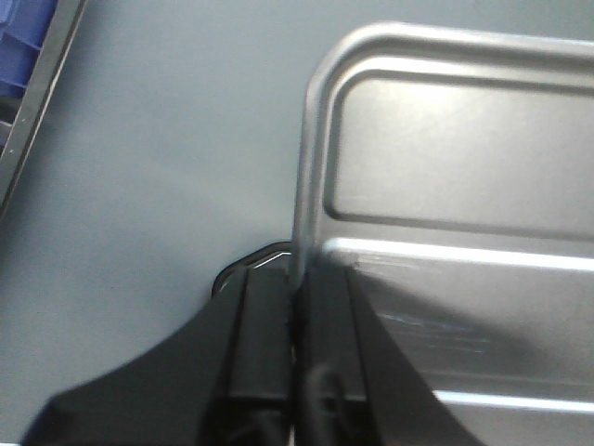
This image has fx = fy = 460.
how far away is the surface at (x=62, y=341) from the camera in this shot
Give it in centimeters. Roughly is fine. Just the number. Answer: 92
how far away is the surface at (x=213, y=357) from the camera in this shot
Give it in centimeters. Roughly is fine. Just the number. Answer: 7
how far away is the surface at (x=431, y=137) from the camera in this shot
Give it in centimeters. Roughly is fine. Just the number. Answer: 12
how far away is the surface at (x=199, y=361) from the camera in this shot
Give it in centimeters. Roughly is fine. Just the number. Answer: 7
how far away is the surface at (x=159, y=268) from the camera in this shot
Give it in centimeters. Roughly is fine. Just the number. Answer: 92
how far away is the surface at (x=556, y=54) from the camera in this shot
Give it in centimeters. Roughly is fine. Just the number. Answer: 11
